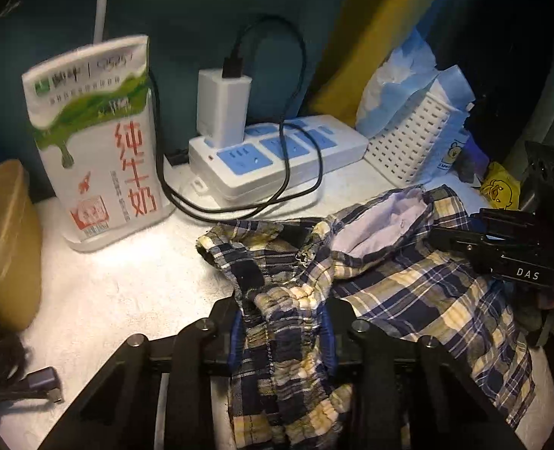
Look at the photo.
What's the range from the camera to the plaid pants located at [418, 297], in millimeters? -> Depth: 123 mm.
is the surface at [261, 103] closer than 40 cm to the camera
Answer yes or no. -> yes
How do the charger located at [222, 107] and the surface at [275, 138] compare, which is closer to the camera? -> The charger located at [222, 107] is in front.
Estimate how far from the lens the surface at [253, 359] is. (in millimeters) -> It's roughly 88 mm from the lens.
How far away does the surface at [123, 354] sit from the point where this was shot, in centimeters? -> Maybe 6.0 cm.
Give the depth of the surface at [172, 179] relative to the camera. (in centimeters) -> Somewhere near 16.0 cm.
